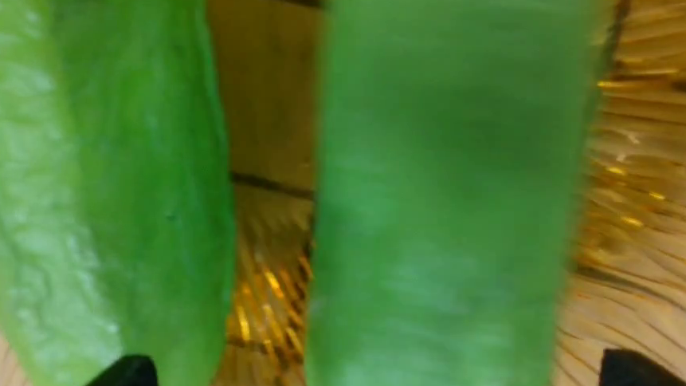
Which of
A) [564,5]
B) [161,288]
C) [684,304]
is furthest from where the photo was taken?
[684,304]

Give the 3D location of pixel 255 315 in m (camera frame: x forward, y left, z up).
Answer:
(0.165, 0.020, -0.028)

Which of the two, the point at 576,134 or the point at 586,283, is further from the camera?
the point at 586,283

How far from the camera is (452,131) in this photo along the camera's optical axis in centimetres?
10.2

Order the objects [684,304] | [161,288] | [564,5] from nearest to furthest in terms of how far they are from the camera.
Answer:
[564,5]
[161,288]
[684,304]

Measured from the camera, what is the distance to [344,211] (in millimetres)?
111

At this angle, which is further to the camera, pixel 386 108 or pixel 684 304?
pixel 684 304

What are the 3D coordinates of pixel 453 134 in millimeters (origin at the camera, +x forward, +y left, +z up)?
(102, -16, 8)

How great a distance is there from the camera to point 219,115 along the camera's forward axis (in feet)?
0.418

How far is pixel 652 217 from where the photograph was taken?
5.66 inches

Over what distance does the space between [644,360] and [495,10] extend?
2.19 inches

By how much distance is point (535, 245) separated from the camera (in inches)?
4.16

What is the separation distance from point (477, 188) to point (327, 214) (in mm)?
25

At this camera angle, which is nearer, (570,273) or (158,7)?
(158,7)

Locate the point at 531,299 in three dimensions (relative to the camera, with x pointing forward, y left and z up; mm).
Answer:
(109, -28, -16)

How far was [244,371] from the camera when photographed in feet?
0.559

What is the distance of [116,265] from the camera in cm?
11.7

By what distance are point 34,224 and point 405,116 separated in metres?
0.060

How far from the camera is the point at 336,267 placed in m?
0.115

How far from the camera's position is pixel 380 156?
4.16 inches

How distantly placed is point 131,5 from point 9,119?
2.5 centimetres

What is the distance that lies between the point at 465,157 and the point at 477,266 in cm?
1.7

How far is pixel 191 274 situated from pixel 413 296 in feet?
0.131
